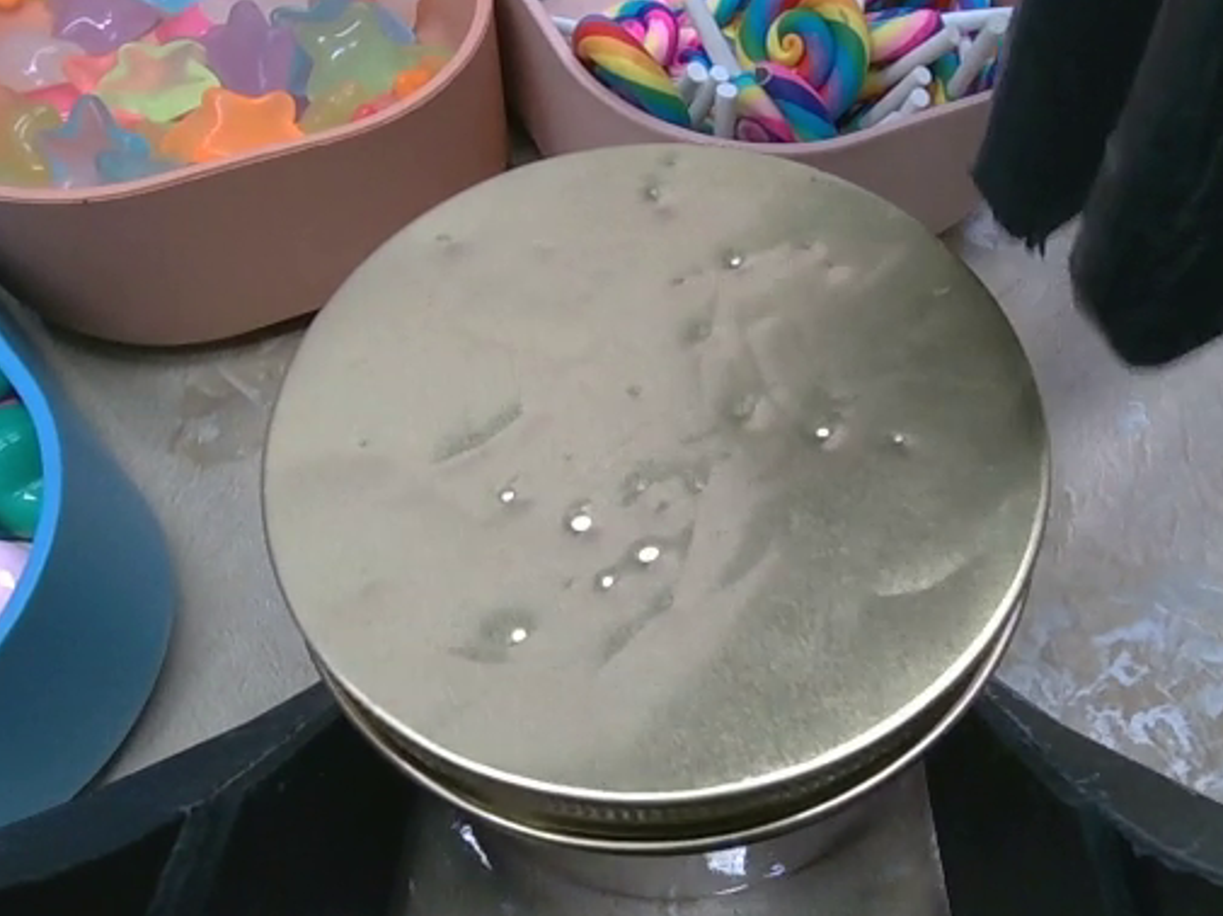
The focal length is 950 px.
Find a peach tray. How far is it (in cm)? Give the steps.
Location: (231, 248)
Edges: (19, 295), (497, 52)
Span in the image = √((497 − 19)² + (295 − 52)²) = 536 px
True span ≈ 9.0 cm
Depth = focal length × true span / span in the image = 950 × 9.0 / 536 = 16.0 cm
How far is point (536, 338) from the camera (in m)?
0.10
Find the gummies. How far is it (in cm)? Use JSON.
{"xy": [158, 54], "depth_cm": 18.3}
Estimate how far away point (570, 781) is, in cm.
8.0
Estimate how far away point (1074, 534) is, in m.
0.17
